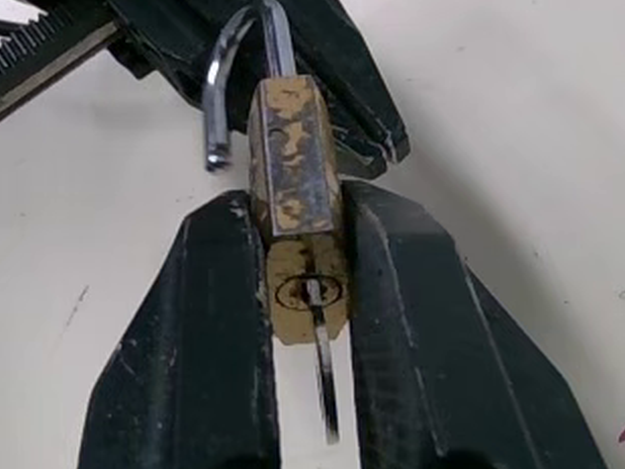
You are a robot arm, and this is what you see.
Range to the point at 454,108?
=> 23.9 centimetres
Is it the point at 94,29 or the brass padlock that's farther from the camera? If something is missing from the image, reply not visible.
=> the point at 94,29
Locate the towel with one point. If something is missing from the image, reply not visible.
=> not visible
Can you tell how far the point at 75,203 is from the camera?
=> 25.7 centimetres
